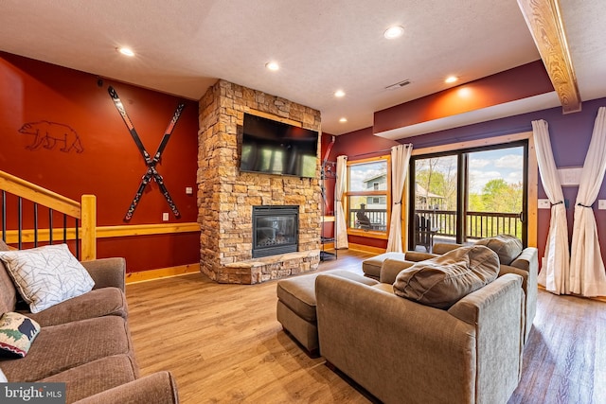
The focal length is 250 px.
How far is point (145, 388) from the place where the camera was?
722 mm

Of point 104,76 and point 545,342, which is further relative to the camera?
point 104,76

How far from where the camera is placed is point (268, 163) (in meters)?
3.86

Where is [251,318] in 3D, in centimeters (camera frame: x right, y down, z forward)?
(-51, 116, 250)

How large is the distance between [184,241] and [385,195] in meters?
3.99

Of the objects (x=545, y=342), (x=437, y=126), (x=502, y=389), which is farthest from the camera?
(x=437, y=126)

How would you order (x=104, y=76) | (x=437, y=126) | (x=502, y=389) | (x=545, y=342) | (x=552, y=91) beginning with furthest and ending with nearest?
(x=437, y=126) → (x=104, y=76) → (x=552, y=91) → (x=545, y=342) → (x=502, y=389)

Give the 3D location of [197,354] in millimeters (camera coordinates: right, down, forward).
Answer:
(-804, 1162, 1920)

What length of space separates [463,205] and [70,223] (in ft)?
19.0

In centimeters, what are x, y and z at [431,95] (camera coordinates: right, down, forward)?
(191, -159, 375)

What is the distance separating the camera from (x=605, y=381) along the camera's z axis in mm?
1642

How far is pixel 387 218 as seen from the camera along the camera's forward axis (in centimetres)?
525

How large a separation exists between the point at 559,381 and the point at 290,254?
3103 mm

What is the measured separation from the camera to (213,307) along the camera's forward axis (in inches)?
109

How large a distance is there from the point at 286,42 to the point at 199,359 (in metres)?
2.95

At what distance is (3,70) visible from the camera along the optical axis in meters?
2.83

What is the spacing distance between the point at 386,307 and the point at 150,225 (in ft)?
11.8

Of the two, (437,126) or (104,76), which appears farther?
(437,126)

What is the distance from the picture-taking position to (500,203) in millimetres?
4055

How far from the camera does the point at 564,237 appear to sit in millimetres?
3148

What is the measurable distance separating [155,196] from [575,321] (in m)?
5.16

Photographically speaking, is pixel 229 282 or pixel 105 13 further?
pixel 229 282

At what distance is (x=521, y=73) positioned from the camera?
2.95 m
